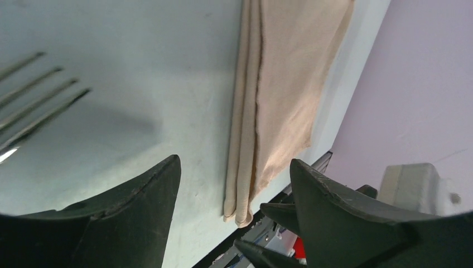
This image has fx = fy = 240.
What's the distance from the claw tips to the silver fork at <26, 109>?
4.0 inches

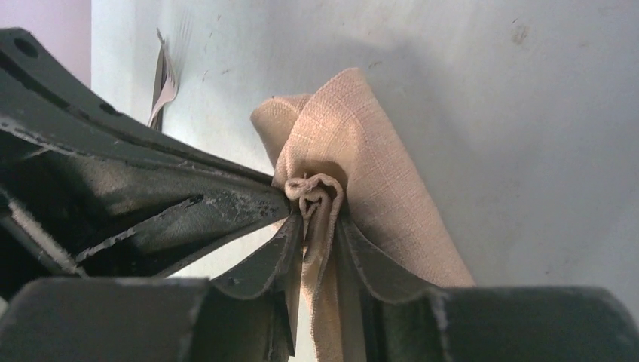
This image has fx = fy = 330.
What's the distance from the claw tips to the fork at <165, 84>?
8.8 inches

